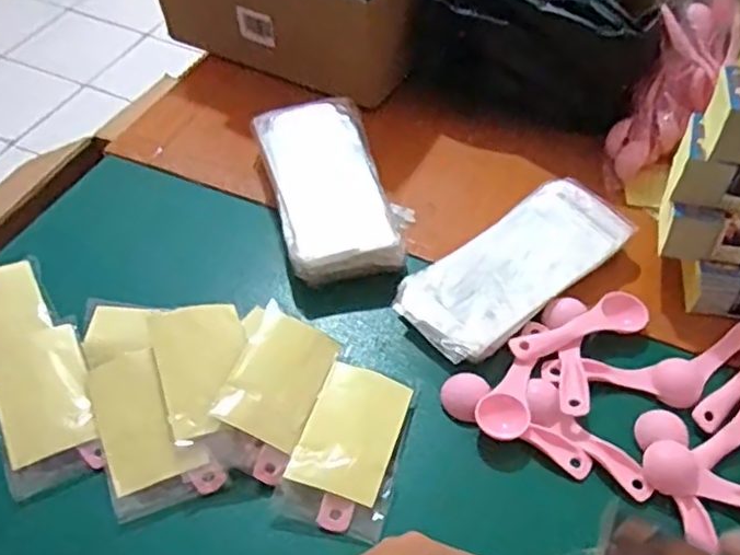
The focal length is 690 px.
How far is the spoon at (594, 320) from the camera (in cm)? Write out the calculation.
Edges: (509, 349), (645, 306)
Physical size across the line of sight ~ 10.6 cm
Size in the image = sqrt((645 - 509)**2 + (349 - 306)**2) = 143 px
Distance from the camera = focal length * physical size / size in the image = 690 * 10.6 / 143 = 51.1 cm
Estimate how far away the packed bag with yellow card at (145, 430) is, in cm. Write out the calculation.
Edges: (121, 353), (175, 505)
Physical size across the line of sight ~ 10.4 cm
Size in the image = sqrt((175 - 121)**2 + (505 - 353)**2) = 161 px
Distance from the camera = focal length * physical size / size in the image = 690 * 10.4 / 161 = 44.6 cm
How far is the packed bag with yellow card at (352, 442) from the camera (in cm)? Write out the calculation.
Edges: (367, 369), (323, 531)
Physical size across the line of sight ~ 11.2 cm
Size in the image = sqrt((367 - 323)**2 + (531 - 369)**2) = 168 px
Distance from the camera = focal length * physical size / size in the image = 690 * 11.2 / 168 = 46.0 cm
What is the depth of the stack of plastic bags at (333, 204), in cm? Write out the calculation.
Edges: (311, 102), (359, 277)
Physical size across the line of sight ~ 15.2 cm
Size in the image = sqrt((359 - 311)**2 + (277 - 102)**2) = 181 px
Distance from the camera = focal length * physical size / size in the image = 690 * 15.2 / 181 = 57.9 cm
